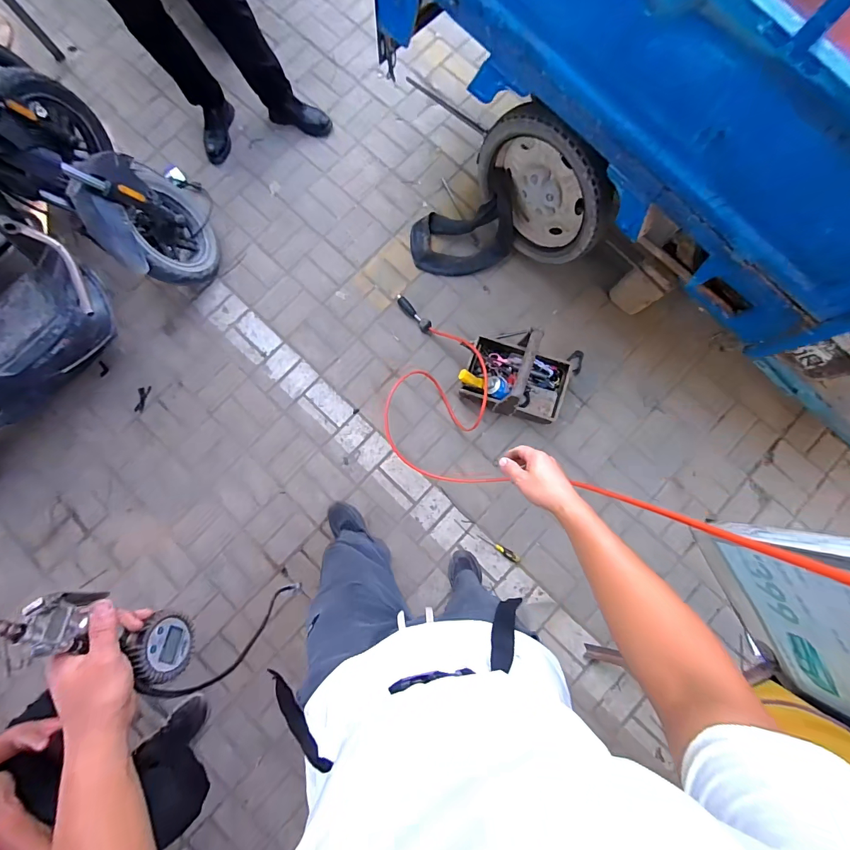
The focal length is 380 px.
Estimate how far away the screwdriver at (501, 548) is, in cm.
131.9
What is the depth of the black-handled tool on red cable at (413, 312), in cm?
142.5
